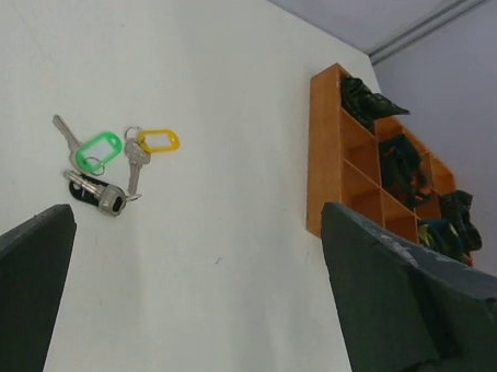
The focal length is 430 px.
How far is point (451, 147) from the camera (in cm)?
77.4
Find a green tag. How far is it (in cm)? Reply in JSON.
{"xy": [100, 150], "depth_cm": 35.2}
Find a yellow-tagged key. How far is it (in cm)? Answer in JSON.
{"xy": [155, 141], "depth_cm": 39.6}
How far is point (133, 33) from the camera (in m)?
0.433
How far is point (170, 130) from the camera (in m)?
0.412
